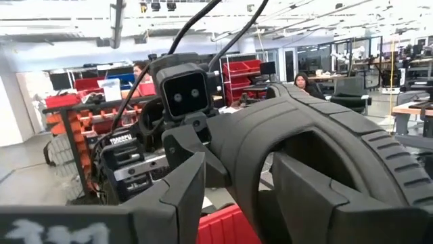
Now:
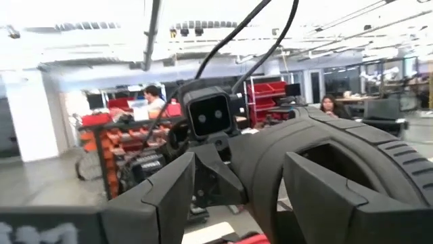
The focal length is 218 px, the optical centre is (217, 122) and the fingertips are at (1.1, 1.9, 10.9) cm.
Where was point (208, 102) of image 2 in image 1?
[184, 79]
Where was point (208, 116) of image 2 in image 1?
[184, 95]
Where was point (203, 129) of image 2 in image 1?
[179, 109]
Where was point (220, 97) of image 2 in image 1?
[197, 75]
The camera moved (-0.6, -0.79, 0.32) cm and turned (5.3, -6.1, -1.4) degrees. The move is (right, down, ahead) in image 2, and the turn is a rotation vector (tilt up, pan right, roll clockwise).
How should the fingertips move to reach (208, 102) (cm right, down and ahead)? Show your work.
Same point in image 1: (184, 79)
Lens distortion: small
Corrected for the turn = (184, 79) rotated by (-5.3, 6.1, 1.4) degrees = (209, 99)
Shift in y = 99 - 102 = -3 px, too small to triangulate
Depth by eye ≈ 20.8 cm
Right of the camera = (x - centre x) · depth / focal length = (208 - 217) · 20.8 / 218 = -0.9 cm
Down from the camera = (y - centre y) · depth / focal length = (102 - 122) · 20.8 / 218 = -1.9 cm
Offset = (right, down, depth) - fingertips = (-0.9, -1.9, 20.8) - (1.1, 1.9, 10.9) = (-2.0, -3.8, 9.9) cm
Would closing now pinch that exact spot? no
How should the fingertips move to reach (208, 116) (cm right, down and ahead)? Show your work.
Same point in image 1: (184, 95)
Lens distortion: small
Corrected for the turn = (184, 95) rotated by (-5.3, 6.1, 1.4) degrees = (208, 115)
Shift in y = 115 - 116 = -1 px, too small to triangulate
Depth by eye ≈ 21.0 cm
Right of the camera = (x - centre x) · depth / focal length = (208 - 217) · 21.0 / 218 = -0.9 cm
Down from the camera = (y - centre y) · depth / focal length = (116 - 122) · 21.0 / 218 = -0.6 cm
Offset = (right, down, depth) - fingertips = (-0.9, -0.6, 21.0) - (1.1, 1.9, 10.9) = (-2.0, -2.5, 10.1) cm
Would closing now pinch that exact spot? no
